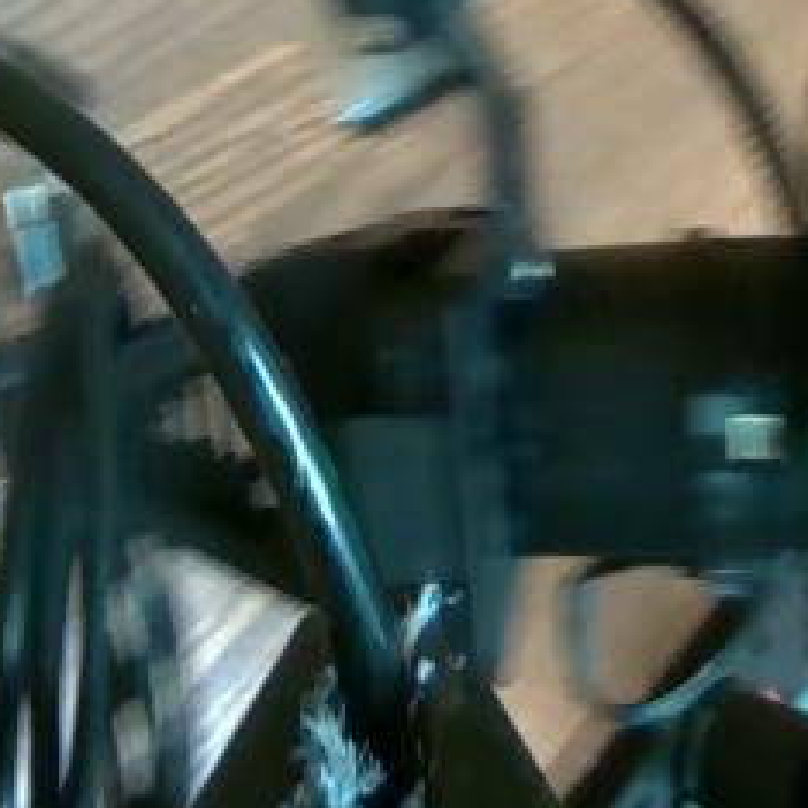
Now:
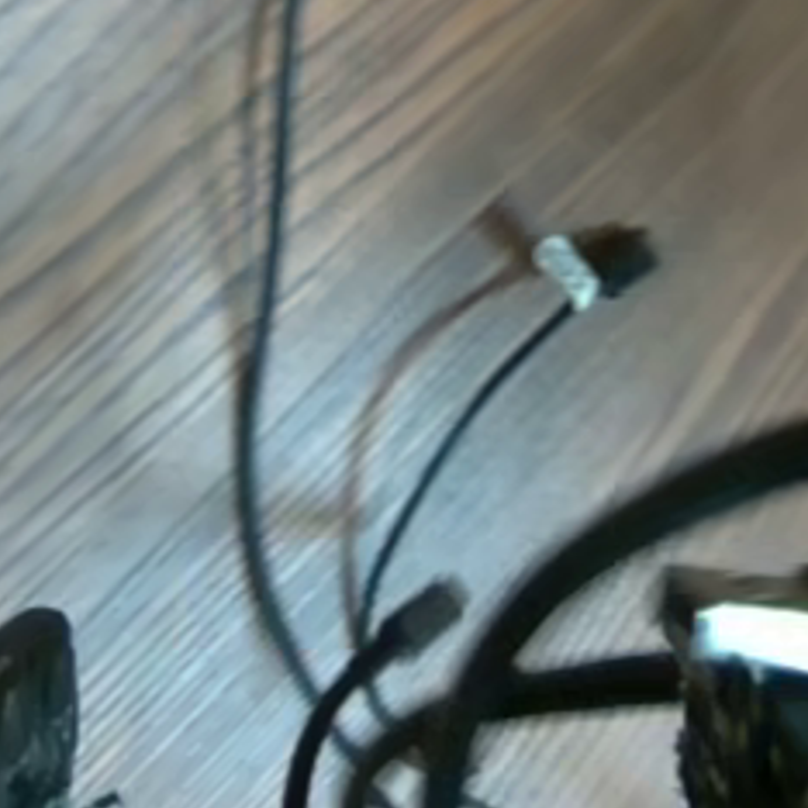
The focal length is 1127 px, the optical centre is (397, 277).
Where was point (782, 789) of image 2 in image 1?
on the gripper
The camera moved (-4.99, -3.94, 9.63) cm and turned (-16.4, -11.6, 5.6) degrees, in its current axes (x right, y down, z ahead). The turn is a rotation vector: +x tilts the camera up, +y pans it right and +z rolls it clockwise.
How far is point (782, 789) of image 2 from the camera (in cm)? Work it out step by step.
Same point in image 1: it moves with the camera, so can't triangulate
Depth by eye ≈ 7.3 cm
